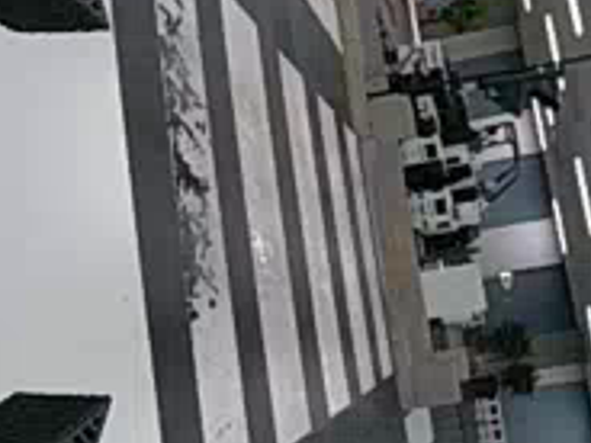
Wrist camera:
How far off is point (589,306) from whoever took this picture?
1198 cm

What is the depth value of point (351,329)?
495 cm

Next, the distance between point (396,107) and point (589,306).
715 cm

What's the z-distance of point (40,85) from the camera?
55 cm

Depth estimate for point (396,107), please.
685 cm

Is the gap between the camera and point (104,322) smaller than 100 cm?
Yes

Checking: how far is point (457,59) from my camera right now?
1463 cm

